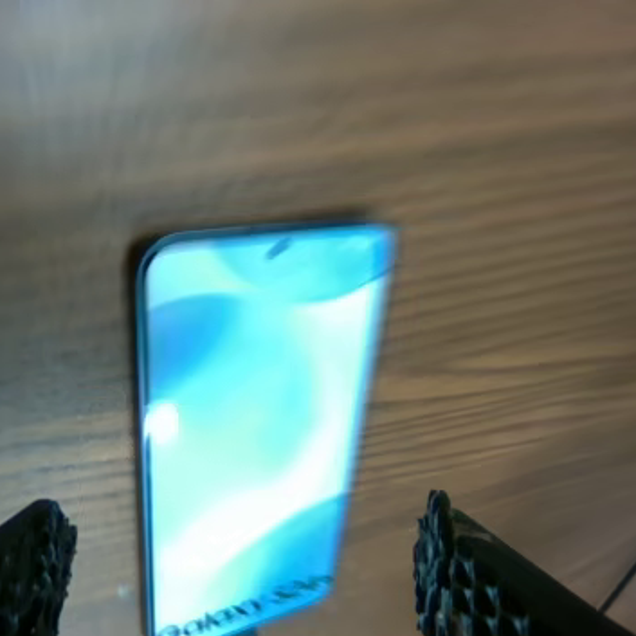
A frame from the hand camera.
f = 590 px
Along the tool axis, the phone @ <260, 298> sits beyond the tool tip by 75mm.
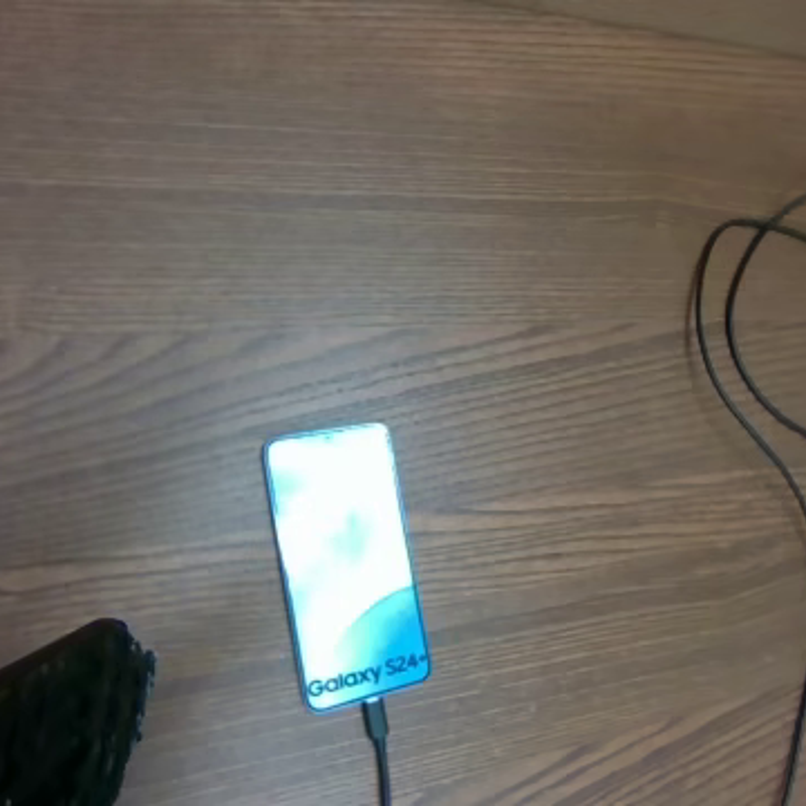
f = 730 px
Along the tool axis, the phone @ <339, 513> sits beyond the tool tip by 288mm.
